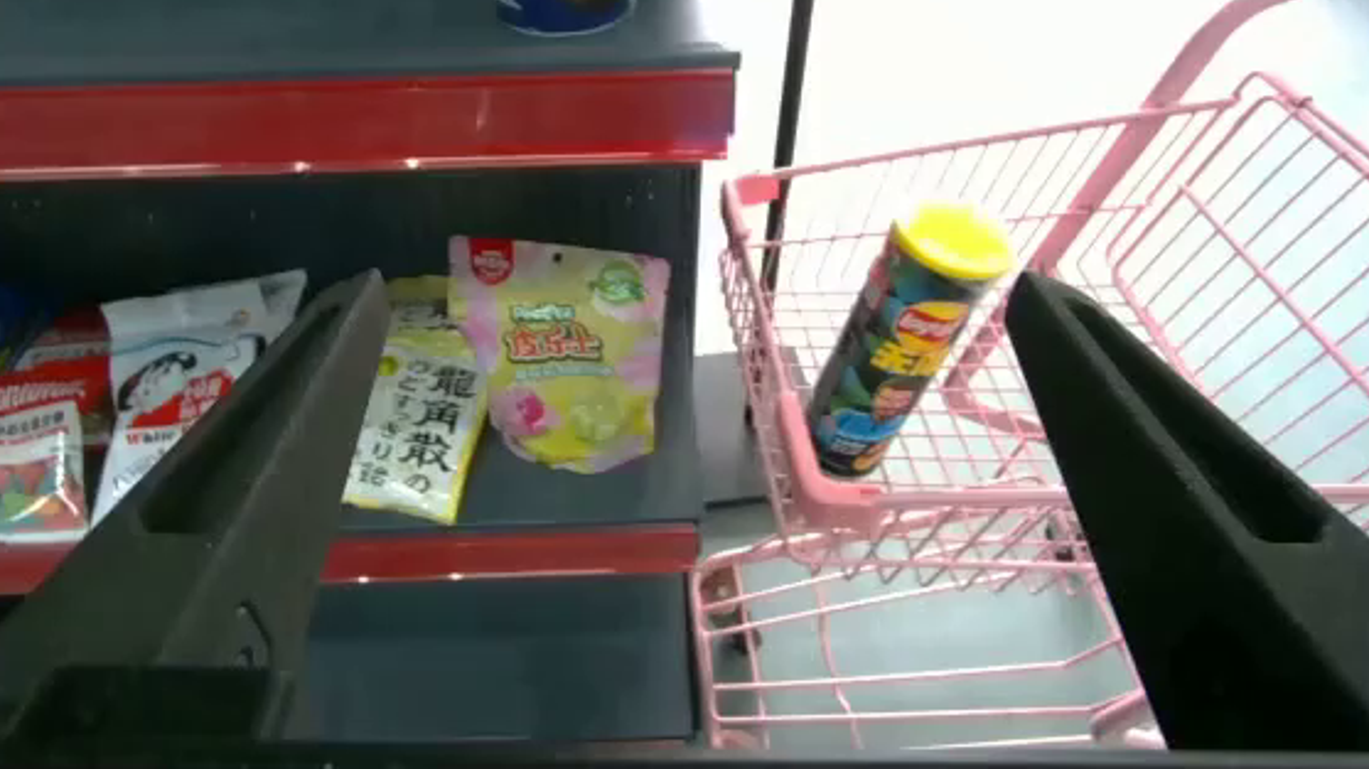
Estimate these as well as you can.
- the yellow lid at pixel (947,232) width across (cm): 6
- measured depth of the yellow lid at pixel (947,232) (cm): 45
